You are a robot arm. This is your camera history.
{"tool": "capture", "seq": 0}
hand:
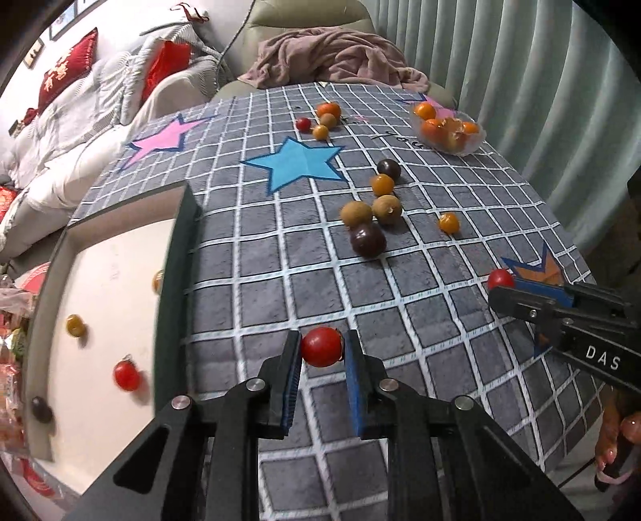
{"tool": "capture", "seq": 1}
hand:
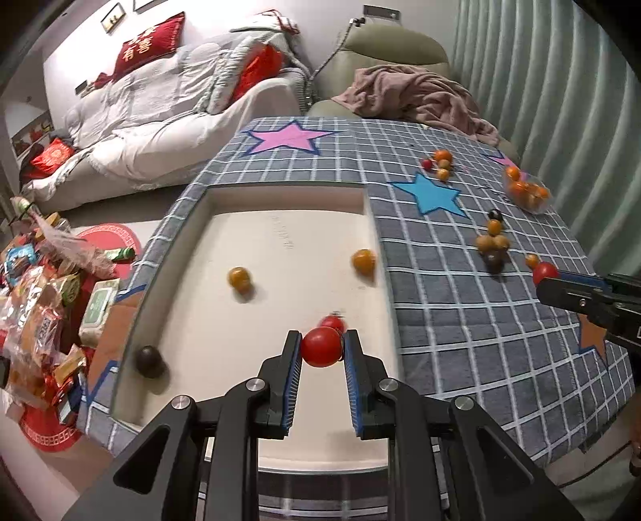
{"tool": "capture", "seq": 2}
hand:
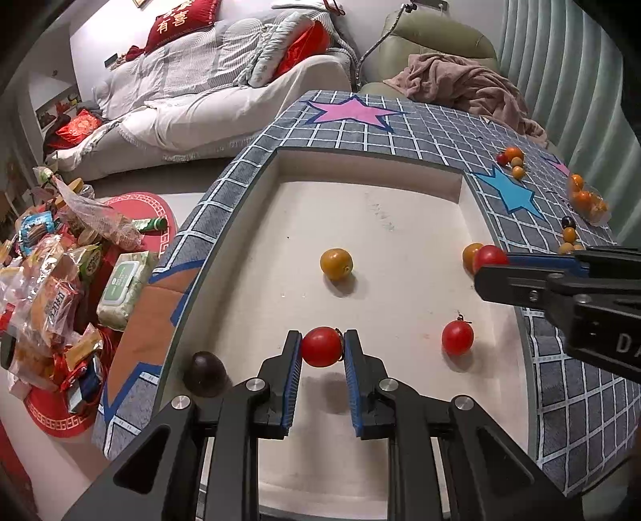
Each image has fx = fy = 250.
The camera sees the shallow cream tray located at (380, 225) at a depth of 20.9 centimeters.
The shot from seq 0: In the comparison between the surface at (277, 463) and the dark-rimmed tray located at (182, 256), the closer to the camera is the surface at (277, 463).
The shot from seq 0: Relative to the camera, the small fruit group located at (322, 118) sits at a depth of 31.4 centimeters.
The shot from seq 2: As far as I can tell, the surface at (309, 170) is 25.0 centimeters from the camera.
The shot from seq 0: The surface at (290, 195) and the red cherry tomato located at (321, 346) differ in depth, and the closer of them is the red cherry tomato located at (321, 346).
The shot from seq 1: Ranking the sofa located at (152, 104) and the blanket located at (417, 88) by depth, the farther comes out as the sofa.
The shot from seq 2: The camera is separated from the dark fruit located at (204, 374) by 11.6 centimeters.
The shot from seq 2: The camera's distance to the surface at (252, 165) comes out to 27.0 centimeters.
